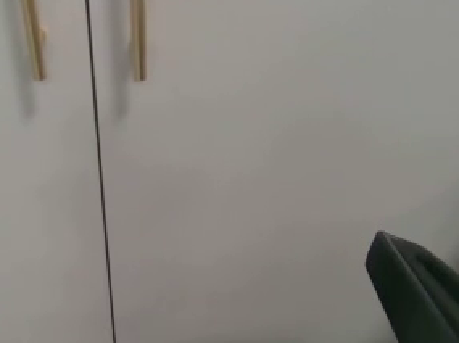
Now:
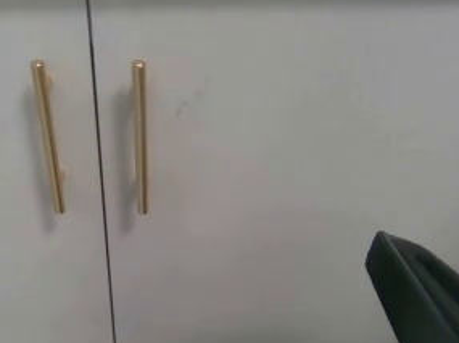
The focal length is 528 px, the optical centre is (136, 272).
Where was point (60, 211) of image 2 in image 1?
[41, 78]
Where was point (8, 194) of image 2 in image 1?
out of view
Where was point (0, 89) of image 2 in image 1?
out of view
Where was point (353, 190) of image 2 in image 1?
[389, 57]
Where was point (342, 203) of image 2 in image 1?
[375, 76]
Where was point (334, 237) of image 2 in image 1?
[364, 124]
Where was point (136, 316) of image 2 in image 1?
[132, 232]
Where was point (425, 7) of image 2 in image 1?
out of view
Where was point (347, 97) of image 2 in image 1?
out of view
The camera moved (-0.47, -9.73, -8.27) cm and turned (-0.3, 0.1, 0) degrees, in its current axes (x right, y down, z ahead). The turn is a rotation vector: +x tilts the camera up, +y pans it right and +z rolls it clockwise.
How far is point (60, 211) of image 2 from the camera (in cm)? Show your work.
Match in image 1: (41, 78)
Lens distortion: small
Without the rotation = (41, 78) rotated by (0.3, -0.1, 0) degrees = (40, 75)
Shift in y = 75 − 211 = -136 px
Pixels from centre = 75 − 272 = -197 px
Depth = (focal length × move down − pixels from centre × move ahead) / shift = (528 × (-9.73) − (-197) × (-8.27)) / (-136) = (-5137.44 − 1629.19) / (-136) = -6766.63 / (-136) = 49.8 cm
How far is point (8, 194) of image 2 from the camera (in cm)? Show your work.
Match in image 1: out of view, so can't triangulate
Estimated depth ≈ 50.9 cm
